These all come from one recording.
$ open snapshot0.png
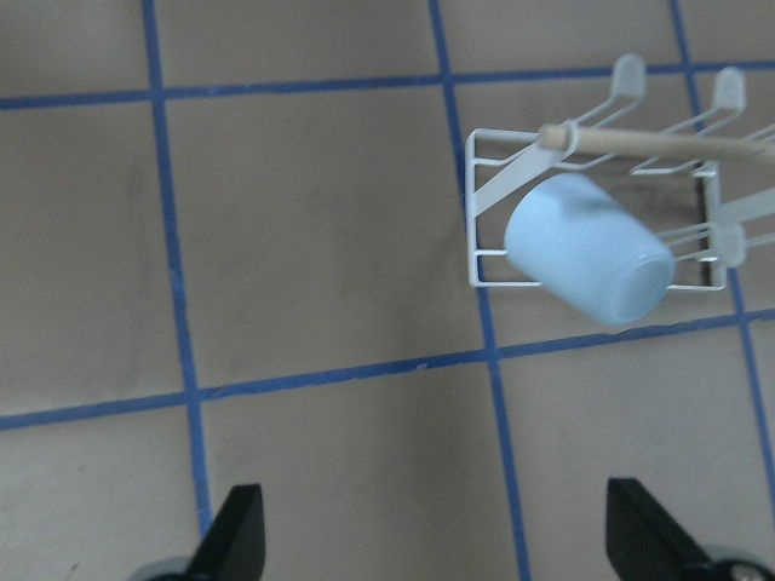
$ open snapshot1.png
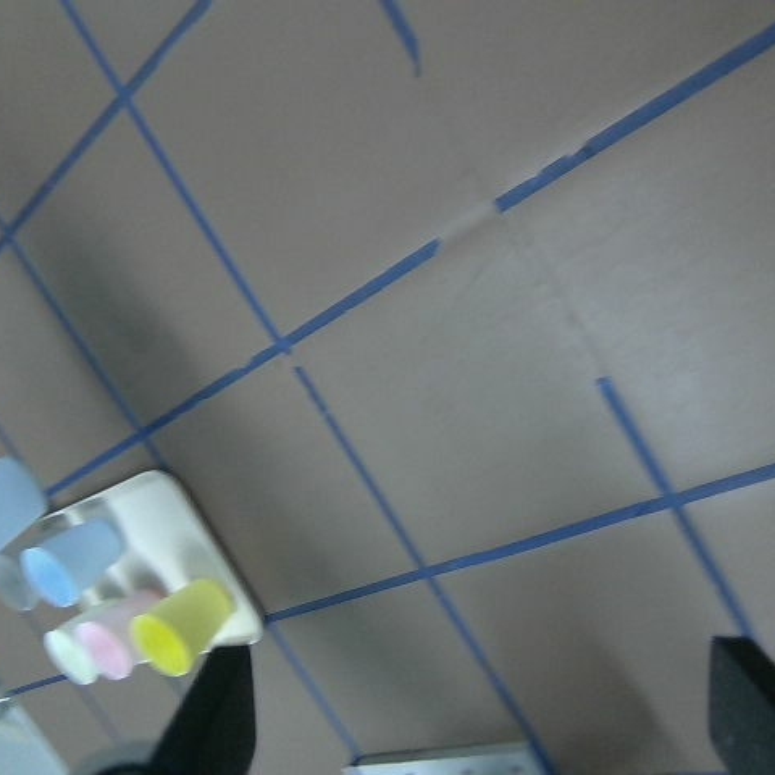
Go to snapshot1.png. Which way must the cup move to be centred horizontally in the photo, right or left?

right

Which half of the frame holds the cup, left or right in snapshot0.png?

right

